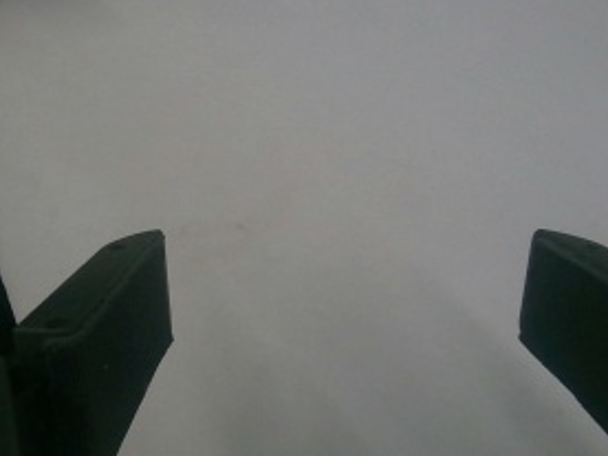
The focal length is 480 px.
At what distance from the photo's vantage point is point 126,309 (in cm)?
7.6

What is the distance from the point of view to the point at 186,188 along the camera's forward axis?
208 mm

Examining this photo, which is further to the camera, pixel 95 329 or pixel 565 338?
pixel 565 338

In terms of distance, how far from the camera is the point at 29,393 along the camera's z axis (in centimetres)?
6.0

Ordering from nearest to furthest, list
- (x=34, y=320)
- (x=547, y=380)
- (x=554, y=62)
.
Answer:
(x=34, y=320), (x=547, y=380), (x=554, y=62)

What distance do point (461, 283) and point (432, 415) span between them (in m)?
0.053

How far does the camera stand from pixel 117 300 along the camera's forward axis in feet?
0.237

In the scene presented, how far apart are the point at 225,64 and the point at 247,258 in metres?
0.146

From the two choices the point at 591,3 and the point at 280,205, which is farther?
the point at 591,3

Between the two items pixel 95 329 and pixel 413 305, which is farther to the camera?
pixel 413 305

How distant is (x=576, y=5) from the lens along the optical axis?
1.098 feet

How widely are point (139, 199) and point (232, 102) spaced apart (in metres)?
0.080

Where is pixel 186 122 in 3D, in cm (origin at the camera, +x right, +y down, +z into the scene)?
(-6.0, -5.4, 24.0)

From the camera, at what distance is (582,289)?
0.086 m

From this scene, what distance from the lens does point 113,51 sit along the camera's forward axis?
0.940 ft

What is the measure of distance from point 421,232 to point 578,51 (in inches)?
7.45

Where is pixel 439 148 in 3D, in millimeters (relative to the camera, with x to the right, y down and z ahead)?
(64, -38, 230)

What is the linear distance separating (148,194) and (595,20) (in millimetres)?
311

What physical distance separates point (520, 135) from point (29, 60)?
0.910ft

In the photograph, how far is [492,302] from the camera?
0.172m

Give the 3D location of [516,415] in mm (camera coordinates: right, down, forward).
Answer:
(64, 56, 145)

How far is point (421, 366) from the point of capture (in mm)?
155

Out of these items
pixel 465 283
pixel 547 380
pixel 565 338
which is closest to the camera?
pixel 565 338
